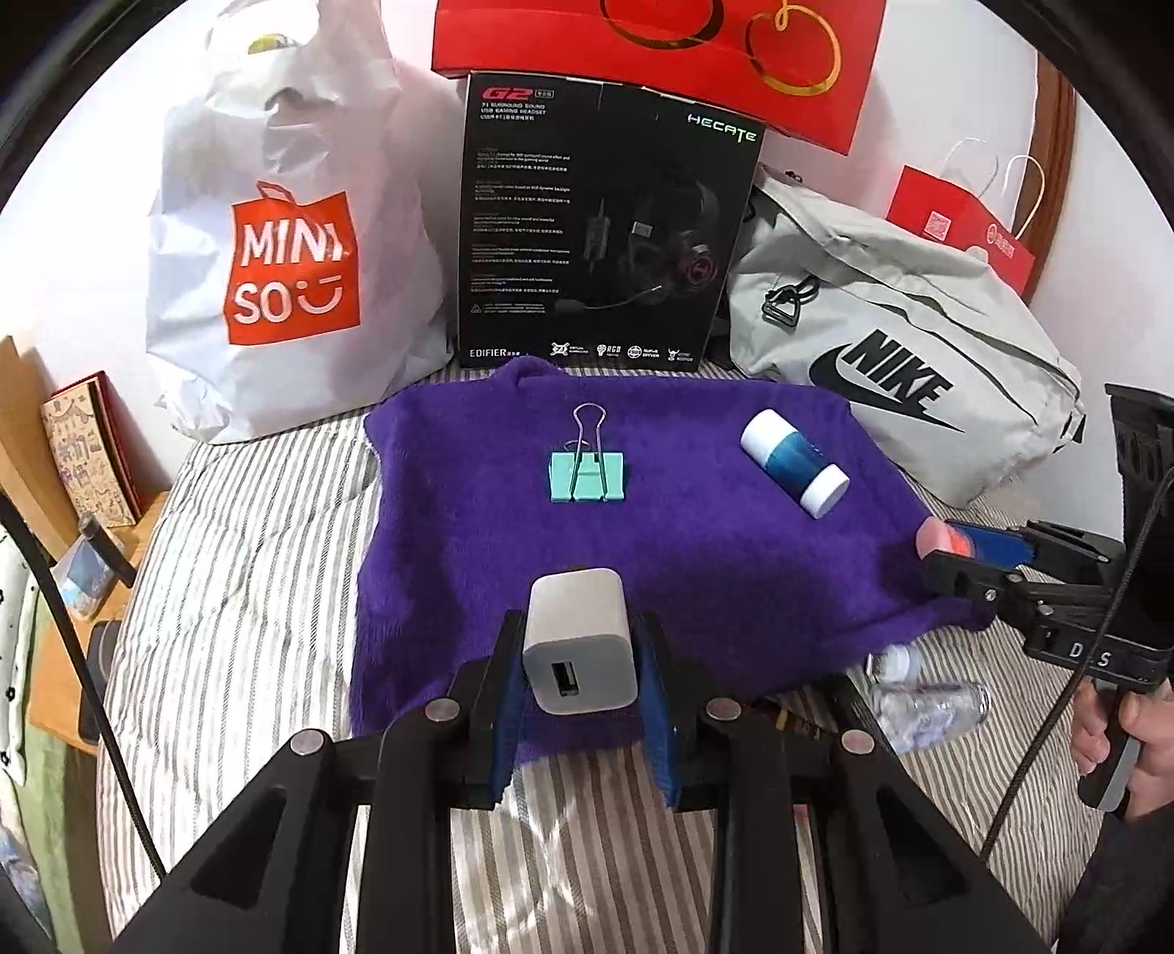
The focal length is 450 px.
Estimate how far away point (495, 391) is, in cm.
26.7
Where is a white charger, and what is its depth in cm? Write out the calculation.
Pixel: (577, 650)
Edges: (523, 650), (630, 635)
Span in pixels = √((630 - 523)² + (650 - 635)²) = 108 px
Physical span ≈ 2.5 cm
Depth = focal length × physical span / span in pixels = 450 × 2.5 / 108 = 10.4 cm
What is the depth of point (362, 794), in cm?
6.3
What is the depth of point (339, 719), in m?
0.163
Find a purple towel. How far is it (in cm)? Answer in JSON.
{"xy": [776, 597], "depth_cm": 22.8}
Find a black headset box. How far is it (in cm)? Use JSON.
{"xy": [601, 197], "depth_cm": 25.4}
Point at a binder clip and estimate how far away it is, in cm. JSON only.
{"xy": [580, 475], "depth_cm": 25.3}
